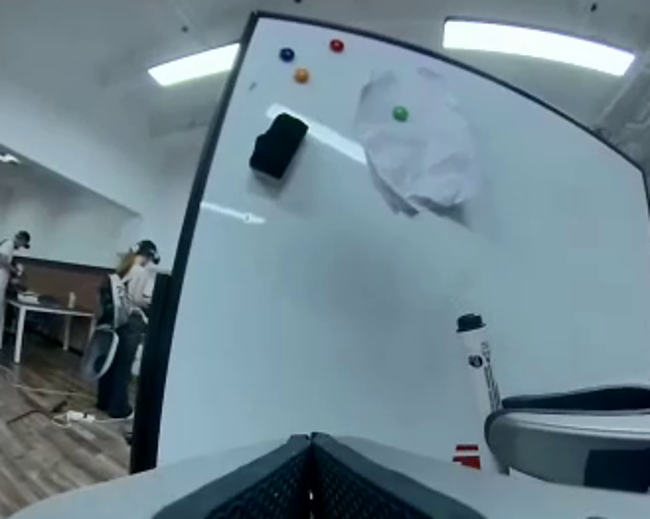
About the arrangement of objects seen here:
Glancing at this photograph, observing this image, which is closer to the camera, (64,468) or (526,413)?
(526,413)

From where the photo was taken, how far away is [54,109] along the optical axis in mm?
2033

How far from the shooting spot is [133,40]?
205.4 centimetres

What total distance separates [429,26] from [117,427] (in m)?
3.97

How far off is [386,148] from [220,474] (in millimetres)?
538

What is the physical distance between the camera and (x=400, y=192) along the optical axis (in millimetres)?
502

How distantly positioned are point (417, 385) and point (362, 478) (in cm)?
43.6

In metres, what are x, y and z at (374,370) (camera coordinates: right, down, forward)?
(0.079, 0.172, 0.445)

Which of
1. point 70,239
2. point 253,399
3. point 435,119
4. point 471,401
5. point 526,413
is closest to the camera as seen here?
point 526,413

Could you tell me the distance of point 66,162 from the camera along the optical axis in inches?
92.00

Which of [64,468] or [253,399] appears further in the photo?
[64,468]

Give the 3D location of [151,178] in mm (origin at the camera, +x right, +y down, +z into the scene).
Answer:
(-2123, -1044, 3306)

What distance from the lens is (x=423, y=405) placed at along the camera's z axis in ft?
1.47

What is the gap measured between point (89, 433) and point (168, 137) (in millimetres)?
3165

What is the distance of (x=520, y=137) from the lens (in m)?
0.60

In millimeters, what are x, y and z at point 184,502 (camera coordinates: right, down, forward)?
(-31, 55, 50)

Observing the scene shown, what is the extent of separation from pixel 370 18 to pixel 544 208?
225.3 centimetres

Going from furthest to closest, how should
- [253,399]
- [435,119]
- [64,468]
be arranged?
[64,468] → [435,119] → [253,399]

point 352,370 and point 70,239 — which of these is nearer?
point 352,370

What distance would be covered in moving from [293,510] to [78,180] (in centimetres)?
365.3

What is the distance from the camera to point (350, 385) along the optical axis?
0.43 metres

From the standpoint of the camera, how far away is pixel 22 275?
114.24 inches

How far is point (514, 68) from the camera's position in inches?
81.36
